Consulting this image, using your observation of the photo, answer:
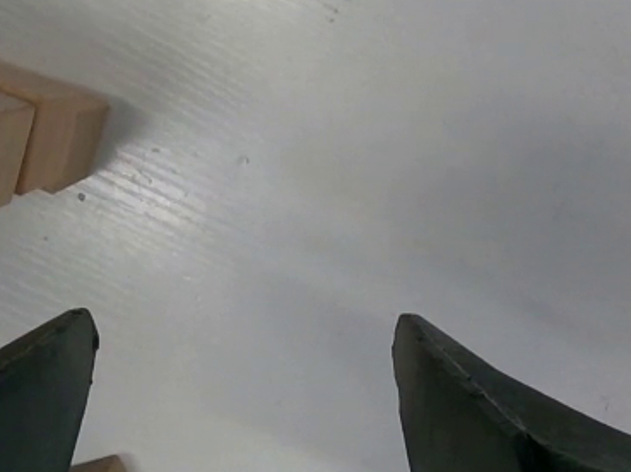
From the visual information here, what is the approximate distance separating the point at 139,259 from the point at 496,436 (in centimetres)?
19.1

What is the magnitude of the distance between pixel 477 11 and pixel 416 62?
2.5 centimetres

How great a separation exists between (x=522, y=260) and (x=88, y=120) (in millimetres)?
158

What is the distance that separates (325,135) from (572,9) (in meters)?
0.09

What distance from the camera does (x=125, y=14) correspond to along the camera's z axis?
0.750 feet

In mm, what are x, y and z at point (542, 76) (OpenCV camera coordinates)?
(74, -52, 227)

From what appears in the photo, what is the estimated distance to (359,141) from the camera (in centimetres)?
23.6

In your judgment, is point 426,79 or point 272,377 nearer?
point 426,79

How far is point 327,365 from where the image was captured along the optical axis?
0.26 meters

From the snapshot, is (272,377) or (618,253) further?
(272,377)

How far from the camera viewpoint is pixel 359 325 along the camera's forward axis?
25.4 centimetres

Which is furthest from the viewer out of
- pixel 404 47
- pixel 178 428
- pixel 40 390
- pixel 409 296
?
pixel 178 428

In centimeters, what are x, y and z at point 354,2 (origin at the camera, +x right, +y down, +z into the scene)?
(1.3, -7.7, 22.4)

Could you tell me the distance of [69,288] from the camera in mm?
257

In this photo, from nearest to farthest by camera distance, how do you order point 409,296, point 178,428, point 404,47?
point 404,47
point 409,296
point 178,428

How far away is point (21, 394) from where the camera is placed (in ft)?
0.34

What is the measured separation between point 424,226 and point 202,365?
0.332ft

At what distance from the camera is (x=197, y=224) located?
247 mm

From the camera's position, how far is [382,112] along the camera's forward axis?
0.763 ft

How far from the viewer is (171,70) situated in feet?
0.76

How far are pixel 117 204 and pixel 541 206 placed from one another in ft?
0.50

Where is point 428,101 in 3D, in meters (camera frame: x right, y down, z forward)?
(0.038, -0.045, 0.231)

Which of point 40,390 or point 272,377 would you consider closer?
point 40,390
